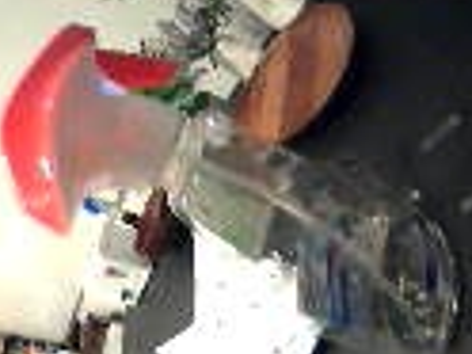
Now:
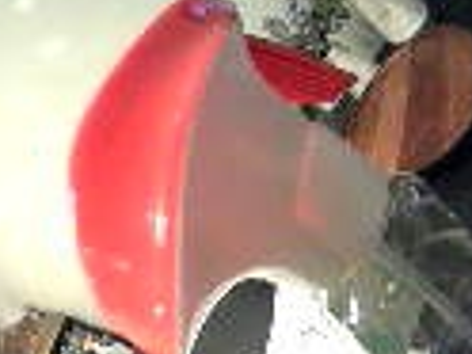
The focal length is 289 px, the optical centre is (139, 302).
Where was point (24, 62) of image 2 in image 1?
out of view
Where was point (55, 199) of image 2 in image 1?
out of view
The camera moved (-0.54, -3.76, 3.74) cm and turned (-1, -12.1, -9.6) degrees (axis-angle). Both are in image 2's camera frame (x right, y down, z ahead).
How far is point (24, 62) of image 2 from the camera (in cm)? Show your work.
In image 1: out of view, so can't triangulate
Estimated depth ~ 70.8 cm
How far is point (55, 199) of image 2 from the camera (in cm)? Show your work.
In image 1: out of view, so can't triangulate
Estimated depth ~ 125.1 cm
